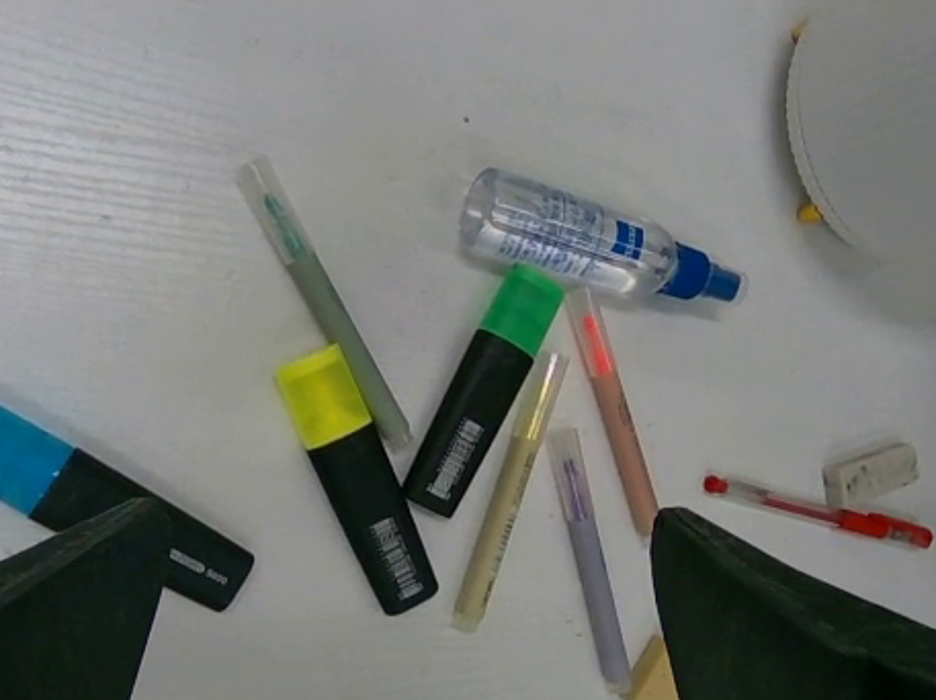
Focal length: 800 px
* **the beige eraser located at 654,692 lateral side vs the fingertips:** right
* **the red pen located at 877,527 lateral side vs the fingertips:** right
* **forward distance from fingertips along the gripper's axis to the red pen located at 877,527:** 14 centimetres
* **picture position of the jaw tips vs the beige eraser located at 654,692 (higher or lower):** higher
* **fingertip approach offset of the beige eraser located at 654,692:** 5 centimetres
